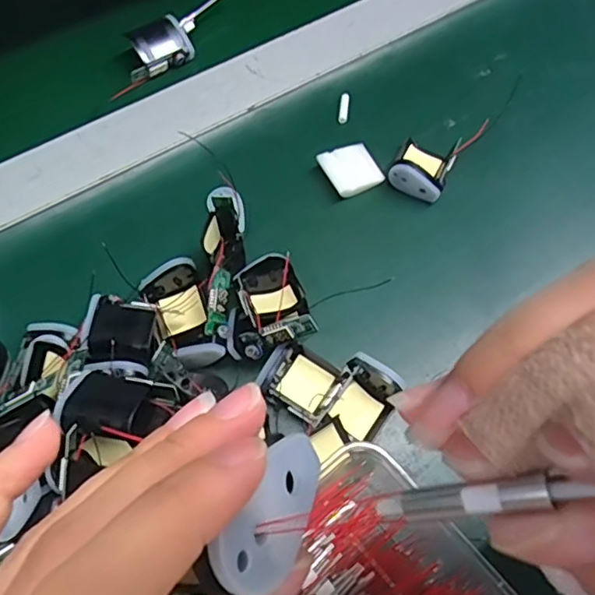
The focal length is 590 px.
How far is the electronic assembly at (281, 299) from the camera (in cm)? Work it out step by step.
Opposite edges: (261, 256), (295, 339)
Physical size ≈ 5.1 cm
Apparent size = sqrt((295 - 261)^2 + (339 - 256)^2) = 90 px
Distance from the camera = focal length * physical size / apparent size = 590 * 5.1 / 90 = 33.4 cm
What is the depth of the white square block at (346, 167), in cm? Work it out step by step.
Opposite edges: (336, 148), (364, 191)
Physical size ≈ 3.5 cm
Apparent size = sqrt((364 - 336)^2 + (191 - 148)^2) = 51 px
Distance from the camera = focal length * physical size / apparent size = 590 * 3.5 / 51 = 40.5 cm
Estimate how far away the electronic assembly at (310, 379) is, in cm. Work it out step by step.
Opposite edges: (267, 359), (336, 402)
Physical size ≈ 4.5 cm
Apparent size = sqrt((336 - 267)^2 + (402 - 359)^2) = 81 px
Distance from the camera = focal length * physical size / apparent size = 590 * 4.5 / 81 = 32.8 cm
